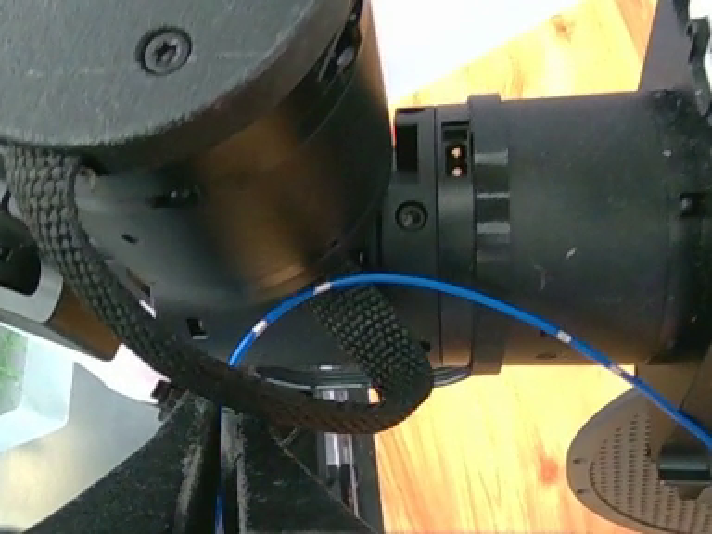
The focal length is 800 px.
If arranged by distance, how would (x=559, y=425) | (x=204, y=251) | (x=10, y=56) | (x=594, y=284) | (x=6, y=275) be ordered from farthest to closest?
1. (x=559, y=425)
2. (x=6, y=275)
3. (x=594, y=284)
4. (x=204, y=251)
5. (x=10, y=56)

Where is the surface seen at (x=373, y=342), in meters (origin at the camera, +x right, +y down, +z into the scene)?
(0.003, 0.014, 0.152)

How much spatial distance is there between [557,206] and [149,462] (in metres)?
0.090

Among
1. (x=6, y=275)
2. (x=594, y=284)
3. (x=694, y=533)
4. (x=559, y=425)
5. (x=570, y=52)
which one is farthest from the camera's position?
(x=570, y=52)

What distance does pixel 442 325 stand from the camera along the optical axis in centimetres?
16.0

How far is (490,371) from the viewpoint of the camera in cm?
17.2

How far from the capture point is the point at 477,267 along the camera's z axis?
0.504 ft

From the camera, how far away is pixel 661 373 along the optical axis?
17.5 cm

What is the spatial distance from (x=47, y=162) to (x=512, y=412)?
46.4 centimetres

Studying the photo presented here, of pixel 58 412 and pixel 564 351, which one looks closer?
pixel 564 351

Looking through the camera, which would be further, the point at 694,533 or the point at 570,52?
the point at 570,52

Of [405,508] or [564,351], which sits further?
[405,508]

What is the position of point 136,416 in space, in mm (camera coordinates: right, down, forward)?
(-202, 137, 711)

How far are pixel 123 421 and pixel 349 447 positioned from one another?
0.831 feet

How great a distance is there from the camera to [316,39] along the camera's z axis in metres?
0.088

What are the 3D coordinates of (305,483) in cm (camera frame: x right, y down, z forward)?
(-0.6, 2.5, 9.3)

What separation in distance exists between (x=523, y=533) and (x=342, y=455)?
13.9 centimetres

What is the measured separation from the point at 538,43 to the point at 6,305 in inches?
21.72

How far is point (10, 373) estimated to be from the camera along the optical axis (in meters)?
0.758

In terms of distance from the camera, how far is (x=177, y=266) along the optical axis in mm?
118

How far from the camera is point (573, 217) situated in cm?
15.1

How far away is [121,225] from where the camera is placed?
4.13 inches
